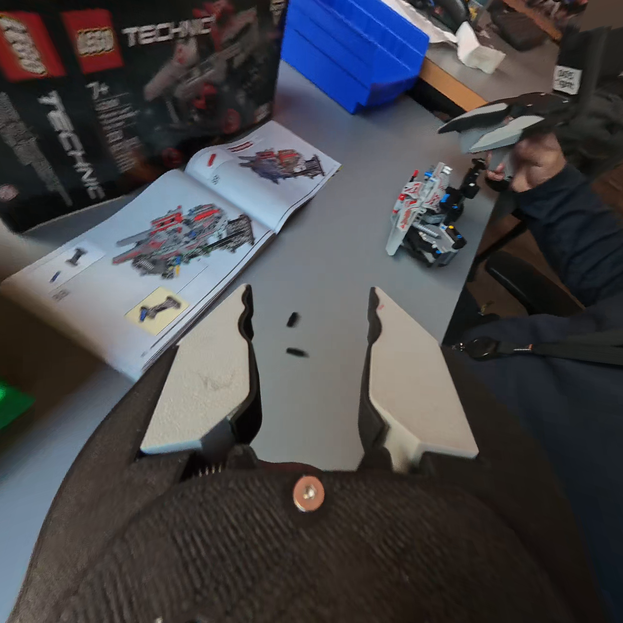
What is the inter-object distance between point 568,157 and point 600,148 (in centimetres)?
8.0

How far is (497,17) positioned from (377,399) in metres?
1.379

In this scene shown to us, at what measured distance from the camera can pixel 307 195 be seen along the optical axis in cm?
34.3

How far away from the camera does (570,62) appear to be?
0.340m

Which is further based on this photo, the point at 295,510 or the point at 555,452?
the point at 555,452

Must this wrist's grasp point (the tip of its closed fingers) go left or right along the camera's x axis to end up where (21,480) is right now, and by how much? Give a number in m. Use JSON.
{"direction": "left", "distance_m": 0.174}

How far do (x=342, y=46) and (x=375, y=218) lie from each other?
11.84 inches

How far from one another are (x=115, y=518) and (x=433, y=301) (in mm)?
346

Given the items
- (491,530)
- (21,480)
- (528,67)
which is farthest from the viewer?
(528,67)

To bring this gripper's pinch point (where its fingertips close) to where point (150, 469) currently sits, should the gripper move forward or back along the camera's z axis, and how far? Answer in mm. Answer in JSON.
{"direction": "back", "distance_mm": 95}

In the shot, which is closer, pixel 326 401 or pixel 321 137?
pixel 326 401

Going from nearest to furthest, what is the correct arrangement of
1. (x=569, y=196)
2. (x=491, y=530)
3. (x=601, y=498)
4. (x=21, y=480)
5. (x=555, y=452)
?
(x=491, y=530) → (x=21, y=480) → (x=601, y=498) → (x=555, y=452) → (x=569, y=196)

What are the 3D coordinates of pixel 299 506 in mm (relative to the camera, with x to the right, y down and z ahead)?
(-2, 37, 49)

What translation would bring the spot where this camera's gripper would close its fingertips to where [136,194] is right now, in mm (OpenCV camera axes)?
(-179, -105, 116)

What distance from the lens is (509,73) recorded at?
697 mm

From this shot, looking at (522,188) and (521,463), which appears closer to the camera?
(521,463)

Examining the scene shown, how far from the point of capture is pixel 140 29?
0.192 m

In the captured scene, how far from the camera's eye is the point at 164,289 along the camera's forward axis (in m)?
0.227

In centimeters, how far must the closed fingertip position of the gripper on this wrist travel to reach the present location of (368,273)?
18.3

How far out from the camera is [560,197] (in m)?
0.412

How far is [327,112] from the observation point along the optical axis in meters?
0.460

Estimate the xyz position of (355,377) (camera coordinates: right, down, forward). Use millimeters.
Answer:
(43, 64, 253)

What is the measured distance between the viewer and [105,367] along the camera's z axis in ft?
0.639

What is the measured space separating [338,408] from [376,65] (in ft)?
2.332

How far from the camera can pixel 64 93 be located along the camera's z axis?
17.9 cm

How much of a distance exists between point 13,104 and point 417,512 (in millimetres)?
292

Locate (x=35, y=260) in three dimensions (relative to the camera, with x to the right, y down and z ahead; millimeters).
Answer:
(-224, -41, 212)
